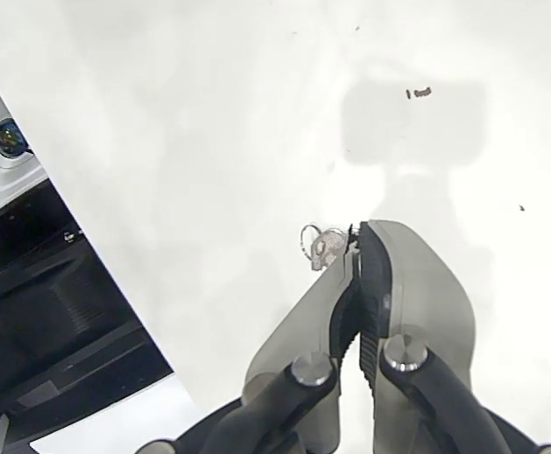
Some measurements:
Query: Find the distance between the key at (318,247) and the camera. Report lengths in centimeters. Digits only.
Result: 23.5
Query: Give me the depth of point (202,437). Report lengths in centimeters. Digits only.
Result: 8.2
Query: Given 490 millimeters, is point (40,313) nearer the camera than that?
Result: No
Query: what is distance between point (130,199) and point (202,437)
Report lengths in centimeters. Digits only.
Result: 20.5
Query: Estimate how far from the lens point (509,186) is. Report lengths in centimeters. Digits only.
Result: 19.6
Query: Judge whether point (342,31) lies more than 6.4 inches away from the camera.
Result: Yes
